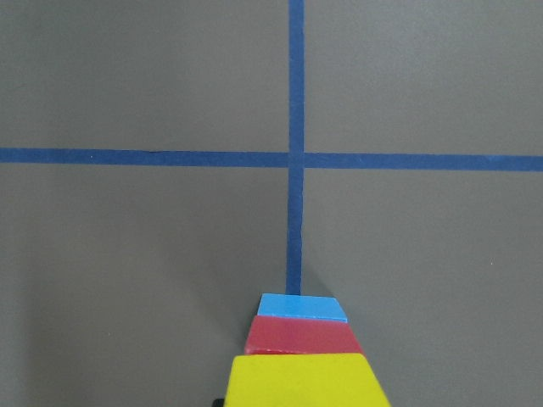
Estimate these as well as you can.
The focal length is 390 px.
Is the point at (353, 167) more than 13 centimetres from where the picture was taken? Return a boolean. true
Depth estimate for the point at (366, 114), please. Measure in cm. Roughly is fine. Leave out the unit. 26
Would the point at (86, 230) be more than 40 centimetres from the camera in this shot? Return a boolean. false
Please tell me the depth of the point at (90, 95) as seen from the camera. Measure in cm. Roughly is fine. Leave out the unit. 26
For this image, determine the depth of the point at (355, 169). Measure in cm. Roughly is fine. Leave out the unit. 26
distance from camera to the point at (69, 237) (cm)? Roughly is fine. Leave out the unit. 26
